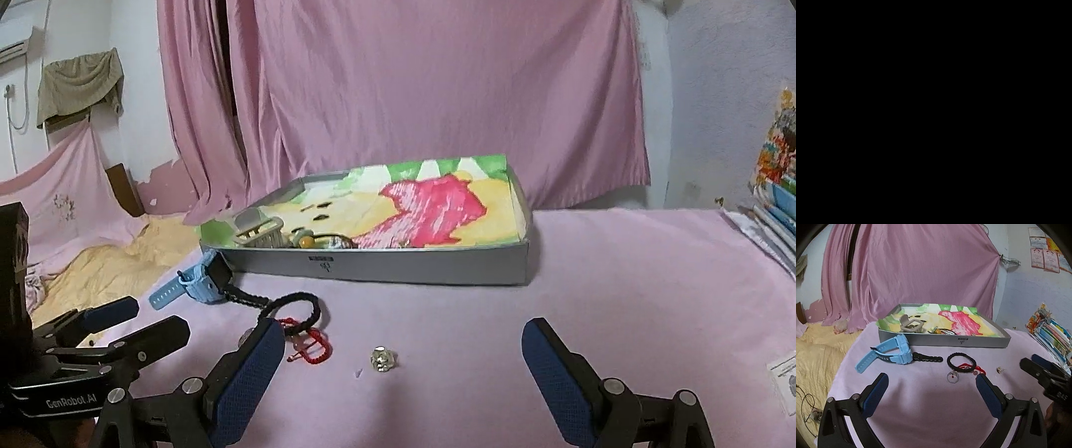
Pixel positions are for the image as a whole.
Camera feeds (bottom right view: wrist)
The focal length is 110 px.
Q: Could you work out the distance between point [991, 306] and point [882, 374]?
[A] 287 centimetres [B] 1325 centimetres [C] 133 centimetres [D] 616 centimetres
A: [C] 133 centimetres
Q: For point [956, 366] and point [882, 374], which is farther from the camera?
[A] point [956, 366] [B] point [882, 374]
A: [A] point [956, 366]
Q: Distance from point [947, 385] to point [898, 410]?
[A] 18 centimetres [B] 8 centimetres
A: [B] 8 centimetres
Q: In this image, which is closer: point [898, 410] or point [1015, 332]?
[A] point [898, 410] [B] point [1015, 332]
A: [A] point [898, 410]
